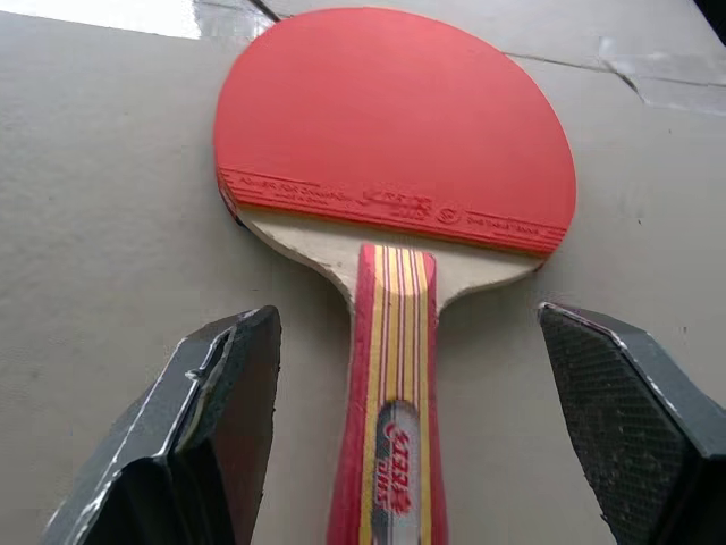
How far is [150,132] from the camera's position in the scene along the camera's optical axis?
17.1cm

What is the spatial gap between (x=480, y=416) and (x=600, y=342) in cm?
6.3

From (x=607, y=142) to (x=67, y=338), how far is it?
0.241 m

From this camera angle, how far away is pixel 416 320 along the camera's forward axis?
128mm

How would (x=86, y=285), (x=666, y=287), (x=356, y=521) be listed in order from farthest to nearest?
(x=666, y=287), (x=86, y=285), (x=356, y=521)

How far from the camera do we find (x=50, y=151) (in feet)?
0.523

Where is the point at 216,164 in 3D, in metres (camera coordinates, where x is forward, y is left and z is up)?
(0.158, 0.050, 0.039)

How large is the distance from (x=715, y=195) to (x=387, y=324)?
7.48 inches

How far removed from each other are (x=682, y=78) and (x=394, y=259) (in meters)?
0.246

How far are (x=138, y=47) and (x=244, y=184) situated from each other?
9.9 centimetres

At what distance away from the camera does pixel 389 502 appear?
10.2 cm

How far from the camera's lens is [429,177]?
168 millimetres

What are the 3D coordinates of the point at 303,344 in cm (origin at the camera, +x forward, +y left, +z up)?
(13.7, 1.6, -2.2)

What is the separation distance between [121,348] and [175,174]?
6.7 centimetres

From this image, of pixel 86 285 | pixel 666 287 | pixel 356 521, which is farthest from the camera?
pixel 666 287

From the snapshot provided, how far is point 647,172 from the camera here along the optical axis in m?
0.211

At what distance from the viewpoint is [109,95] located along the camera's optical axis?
0.581 ft

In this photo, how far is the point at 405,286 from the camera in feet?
0.437

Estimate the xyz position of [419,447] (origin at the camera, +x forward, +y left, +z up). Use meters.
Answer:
(0.109, -0.015, -0.043)

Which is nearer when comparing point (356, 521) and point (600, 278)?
point (356, 521)

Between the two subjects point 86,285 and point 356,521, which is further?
point 86,285

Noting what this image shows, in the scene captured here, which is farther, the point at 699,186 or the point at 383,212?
the point at 699,186

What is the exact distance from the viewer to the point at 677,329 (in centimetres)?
16.7
